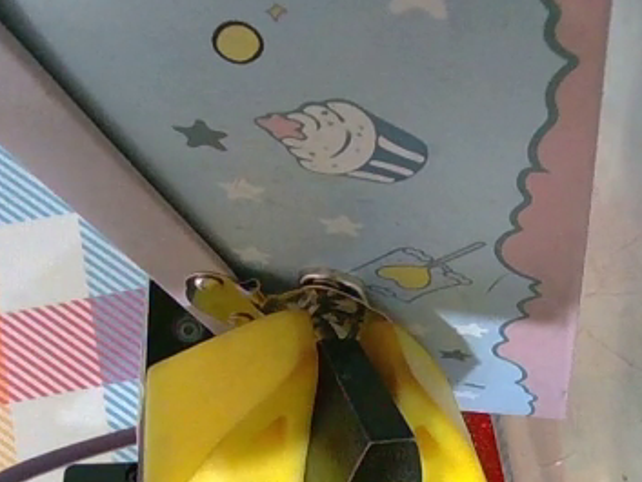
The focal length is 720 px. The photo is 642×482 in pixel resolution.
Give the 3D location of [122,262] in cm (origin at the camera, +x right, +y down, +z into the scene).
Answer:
(-19.5, 2.2, 74.0)

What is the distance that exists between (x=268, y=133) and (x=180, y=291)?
4.9 cm

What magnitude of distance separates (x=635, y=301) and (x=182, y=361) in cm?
15.7

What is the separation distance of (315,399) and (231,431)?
0.014m

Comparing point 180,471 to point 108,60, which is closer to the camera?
point 108,60

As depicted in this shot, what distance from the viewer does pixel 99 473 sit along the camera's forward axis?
17.6cm

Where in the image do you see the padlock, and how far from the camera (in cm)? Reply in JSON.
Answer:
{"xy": [204, 301], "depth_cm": 12.8}

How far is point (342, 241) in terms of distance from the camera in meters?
0.108

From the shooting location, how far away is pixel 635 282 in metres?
0.219

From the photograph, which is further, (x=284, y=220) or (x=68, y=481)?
(x=68, y=481)

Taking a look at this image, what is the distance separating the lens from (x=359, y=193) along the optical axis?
0.097 meters

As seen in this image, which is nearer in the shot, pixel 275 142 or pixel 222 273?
pixel 275 142

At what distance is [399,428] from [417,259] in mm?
25

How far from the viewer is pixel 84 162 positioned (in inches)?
3.87

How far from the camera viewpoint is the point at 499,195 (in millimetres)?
91

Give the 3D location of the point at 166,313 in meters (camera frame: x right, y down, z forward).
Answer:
(-0.042, 0.020, 0.205)

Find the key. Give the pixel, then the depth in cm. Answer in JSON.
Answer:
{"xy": [366, 428], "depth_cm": 9.9}

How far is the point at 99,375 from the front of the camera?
0.723 m

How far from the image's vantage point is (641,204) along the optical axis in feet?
0.678
